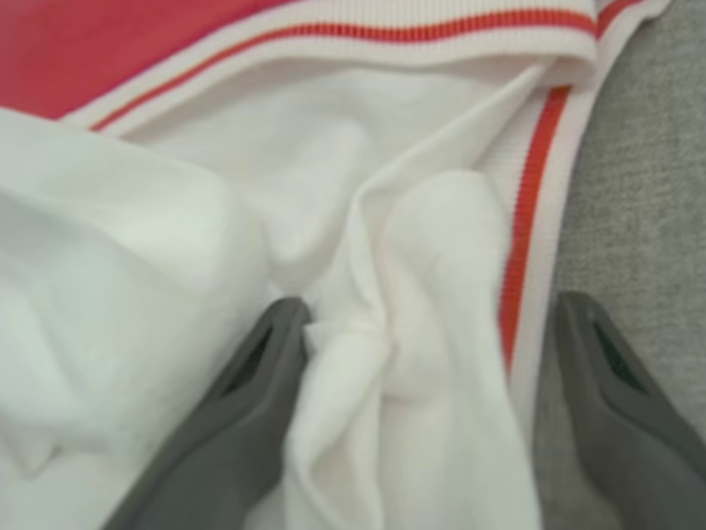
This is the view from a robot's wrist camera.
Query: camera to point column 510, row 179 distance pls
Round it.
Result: 0.10m.
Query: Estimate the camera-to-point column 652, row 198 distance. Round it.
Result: 0.09m.
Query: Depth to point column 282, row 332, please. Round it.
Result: 0.09m.
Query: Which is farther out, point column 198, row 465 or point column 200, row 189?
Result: Point column 200, row 189.
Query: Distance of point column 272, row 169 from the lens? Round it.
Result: 0.11m.
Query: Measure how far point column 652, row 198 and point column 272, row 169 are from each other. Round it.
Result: 0.06m.
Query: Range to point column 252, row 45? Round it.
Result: 0.11m.
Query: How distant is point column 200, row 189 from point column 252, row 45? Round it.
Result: 0.03m.
